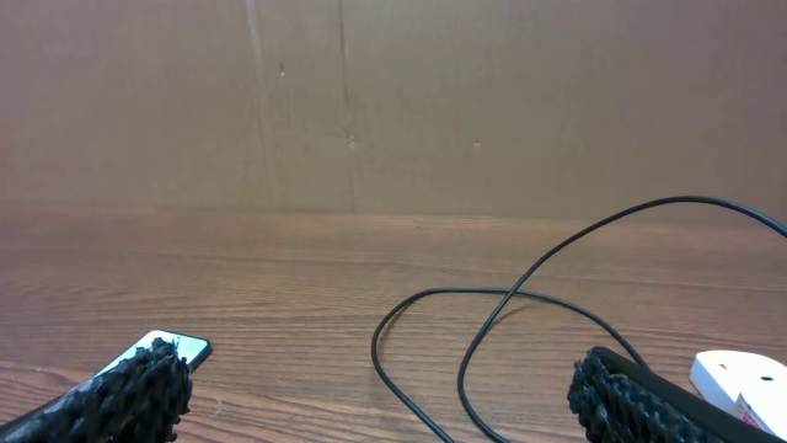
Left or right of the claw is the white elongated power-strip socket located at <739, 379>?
right
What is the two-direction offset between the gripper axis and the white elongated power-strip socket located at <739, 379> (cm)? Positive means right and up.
(25.3, -15.4)
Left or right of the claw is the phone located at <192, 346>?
left
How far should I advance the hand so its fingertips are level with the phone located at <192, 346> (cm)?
21.4
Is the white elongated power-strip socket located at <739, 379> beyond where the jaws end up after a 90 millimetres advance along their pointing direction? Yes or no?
yes
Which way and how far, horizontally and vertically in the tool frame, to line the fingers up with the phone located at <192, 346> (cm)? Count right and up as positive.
(-18.6, -19.0)
